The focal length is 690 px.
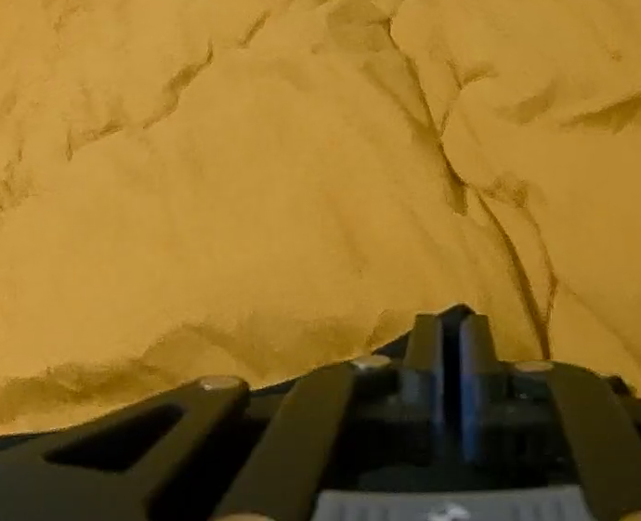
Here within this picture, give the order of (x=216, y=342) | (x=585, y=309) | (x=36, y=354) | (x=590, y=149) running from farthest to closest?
(x=36, y=354)
(x=216, y=342)
(x=590, y=149)
(x=585, y=309)

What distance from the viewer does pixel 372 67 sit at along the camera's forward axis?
31.1cm

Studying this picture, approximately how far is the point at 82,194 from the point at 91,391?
0.501 feet

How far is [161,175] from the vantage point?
0.36m

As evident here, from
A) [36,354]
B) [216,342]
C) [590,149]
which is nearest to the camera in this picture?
[590,149]

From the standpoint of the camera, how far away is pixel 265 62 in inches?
14.57

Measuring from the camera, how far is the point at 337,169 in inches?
10.94

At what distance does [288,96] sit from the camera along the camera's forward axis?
0.33 metres

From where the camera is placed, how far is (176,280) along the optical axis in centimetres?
29.4

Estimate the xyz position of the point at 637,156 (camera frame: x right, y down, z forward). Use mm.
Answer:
(101, -32, 203)

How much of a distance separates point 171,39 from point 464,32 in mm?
255

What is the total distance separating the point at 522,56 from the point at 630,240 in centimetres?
11.0

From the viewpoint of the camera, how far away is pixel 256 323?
0.824 feet

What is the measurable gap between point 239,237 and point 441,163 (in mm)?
90

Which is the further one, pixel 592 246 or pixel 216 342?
pixel 216 342

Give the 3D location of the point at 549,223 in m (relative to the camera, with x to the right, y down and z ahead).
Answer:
(0.072, -0.011, 0.211)

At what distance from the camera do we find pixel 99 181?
396 millimetres

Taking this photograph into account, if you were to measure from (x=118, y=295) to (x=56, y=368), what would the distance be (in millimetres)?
45

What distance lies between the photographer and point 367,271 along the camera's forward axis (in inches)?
9.36

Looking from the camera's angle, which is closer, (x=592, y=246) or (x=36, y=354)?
(x=592, y=246)

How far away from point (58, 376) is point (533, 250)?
0.704 ft

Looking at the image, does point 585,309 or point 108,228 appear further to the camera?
point 108,228

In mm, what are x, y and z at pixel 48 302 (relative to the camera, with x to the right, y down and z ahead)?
(-144, 25, 347)
